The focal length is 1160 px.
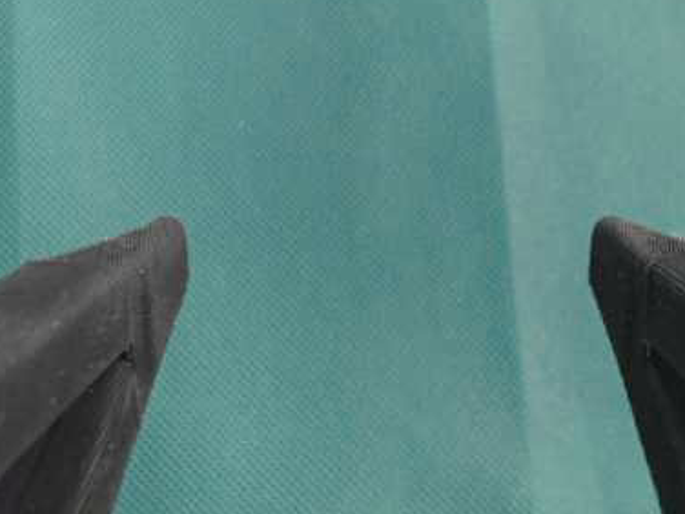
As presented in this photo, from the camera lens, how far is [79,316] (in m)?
0.129

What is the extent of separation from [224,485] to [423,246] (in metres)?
0.066

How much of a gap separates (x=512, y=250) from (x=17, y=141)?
111 millimetres

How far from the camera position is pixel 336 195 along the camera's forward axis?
0.835 ft

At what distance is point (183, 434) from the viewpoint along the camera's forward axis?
9.57 inches

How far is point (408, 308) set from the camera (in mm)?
251

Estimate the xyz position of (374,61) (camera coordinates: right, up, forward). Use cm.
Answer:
(0.7, 4.4, 26.0)

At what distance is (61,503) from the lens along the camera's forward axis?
13.2 cm

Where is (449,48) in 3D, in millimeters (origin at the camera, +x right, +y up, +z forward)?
(24, 47, 262)

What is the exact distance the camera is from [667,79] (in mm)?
264

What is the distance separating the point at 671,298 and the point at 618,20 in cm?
15.3

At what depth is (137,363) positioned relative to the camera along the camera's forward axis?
6.01 inches

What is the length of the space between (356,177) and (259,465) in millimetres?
65

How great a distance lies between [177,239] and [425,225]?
0.097 m

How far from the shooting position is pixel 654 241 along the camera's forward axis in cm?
14.5

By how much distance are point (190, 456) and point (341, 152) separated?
73 millimetres

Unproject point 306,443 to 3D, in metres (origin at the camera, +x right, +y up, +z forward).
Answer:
(-0.007, -0.039, 0.245)

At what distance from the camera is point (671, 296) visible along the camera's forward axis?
0.127 meters
